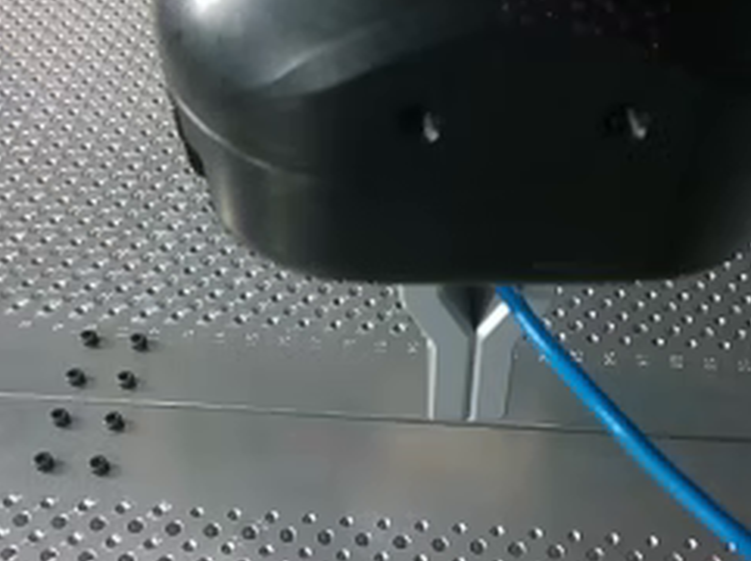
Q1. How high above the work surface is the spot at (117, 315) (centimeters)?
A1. 0 centimetres

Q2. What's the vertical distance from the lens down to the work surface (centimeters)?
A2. 44 centimetres

